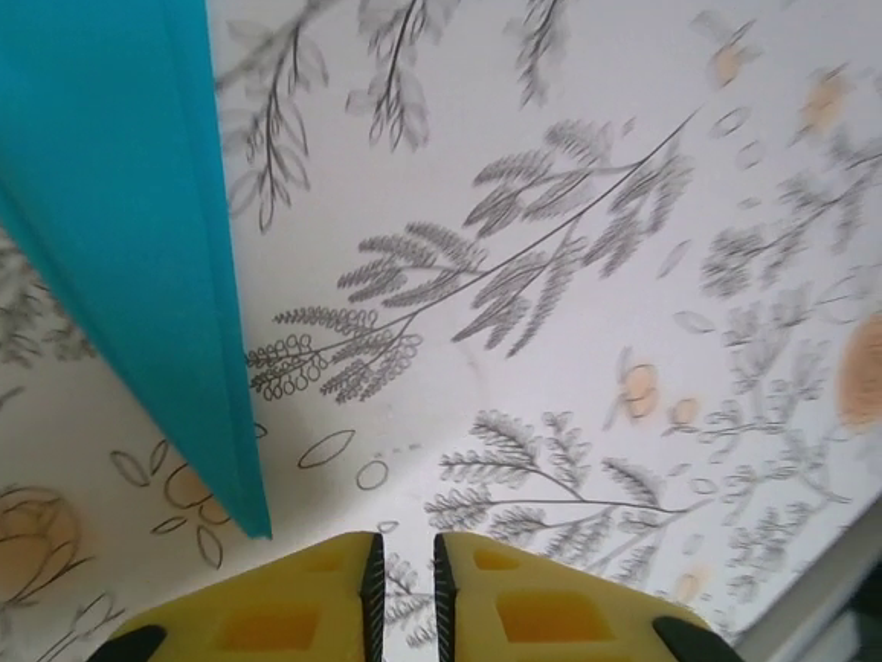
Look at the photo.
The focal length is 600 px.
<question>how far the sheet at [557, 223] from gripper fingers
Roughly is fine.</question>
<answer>0.07 meters</answer>
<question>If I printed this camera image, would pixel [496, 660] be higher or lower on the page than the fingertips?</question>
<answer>lower</answer>
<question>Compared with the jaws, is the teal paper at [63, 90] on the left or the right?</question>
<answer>left</answer>
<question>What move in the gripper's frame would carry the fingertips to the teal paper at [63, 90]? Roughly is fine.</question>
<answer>0.05 meters to the left / 0.07 meters up / 0.01 meters forward</answer>
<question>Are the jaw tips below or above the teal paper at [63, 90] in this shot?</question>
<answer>below</answer>
